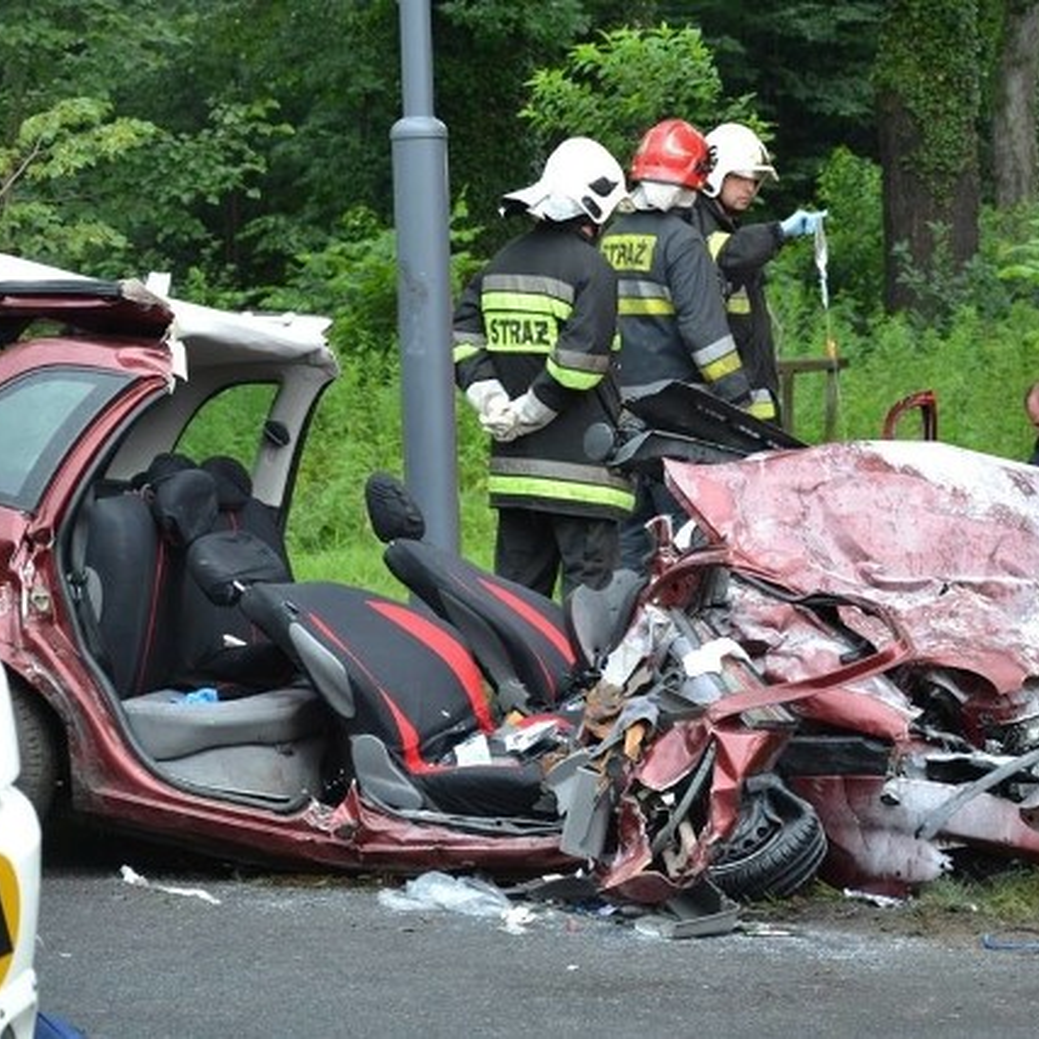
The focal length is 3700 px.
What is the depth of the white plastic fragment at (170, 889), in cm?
985.4
